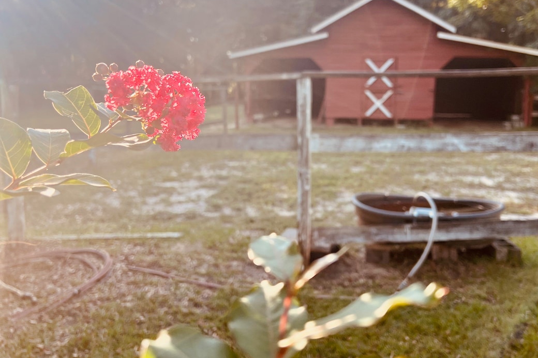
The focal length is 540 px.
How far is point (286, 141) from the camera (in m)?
3.905
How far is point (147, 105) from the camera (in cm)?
185.1
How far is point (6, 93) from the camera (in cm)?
377.8
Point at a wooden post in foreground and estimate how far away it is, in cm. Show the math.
Position in the image: (303, 166)
Endpoints: (305, 76), (305, 264)
Size in pixels = 264 - 76 = 188 px
Actual size ≈ 132.0 cm
Depth = focal length · actual size / size in pixels = 540 · 132.0 / 188 = 379.1 cm
